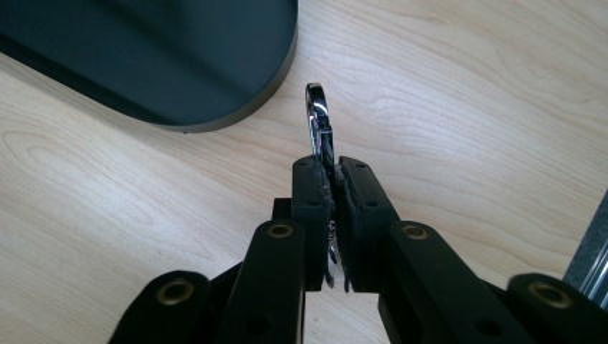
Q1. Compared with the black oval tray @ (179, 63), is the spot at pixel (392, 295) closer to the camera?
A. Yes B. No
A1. A

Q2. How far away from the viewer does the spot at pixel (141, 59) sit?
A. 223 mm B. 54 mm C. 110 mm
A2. A

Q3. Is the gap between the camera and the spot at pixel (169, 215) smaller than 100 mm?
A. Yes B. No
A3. B

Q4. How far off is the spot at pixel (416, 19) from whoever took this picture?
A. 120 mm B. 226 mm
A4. B

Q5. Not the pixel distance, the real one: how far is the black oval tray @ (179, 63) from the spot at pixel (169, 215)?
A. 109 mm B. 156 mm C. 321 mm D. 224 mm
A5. A

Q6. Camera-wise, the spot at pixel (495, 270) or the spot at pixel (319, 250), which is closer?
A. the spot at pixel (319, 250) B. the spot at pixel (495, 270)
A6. A

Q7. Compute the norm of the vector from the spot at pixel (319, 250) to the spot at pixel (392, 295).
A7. 20 mm

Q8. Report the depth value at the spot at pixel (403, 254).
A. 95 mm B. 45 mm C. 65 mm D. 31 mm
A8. C

